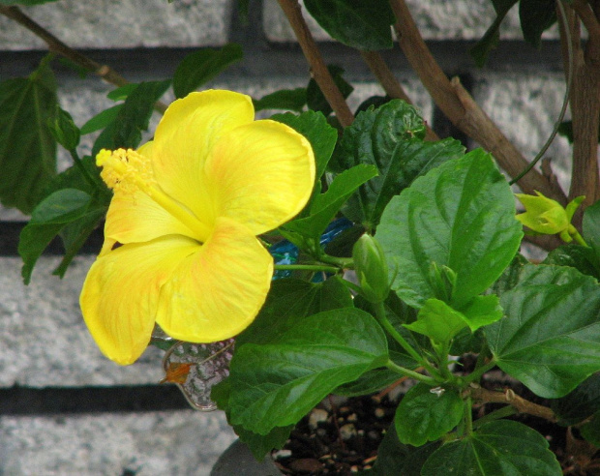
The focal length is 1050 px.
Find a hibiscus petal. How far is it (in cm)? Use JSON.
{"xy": [195, 143], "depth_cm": 48.6}
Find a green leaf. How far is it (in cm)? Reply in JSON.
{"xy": [303, 368], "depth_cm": 44.8}
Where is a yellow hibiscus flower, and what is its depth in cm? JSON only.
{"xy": [193, 223], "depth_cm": 49.5}
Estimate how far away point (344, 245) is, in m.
0.545
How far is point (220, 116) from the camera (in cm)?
48.5
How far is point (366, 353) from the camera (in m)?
0.448
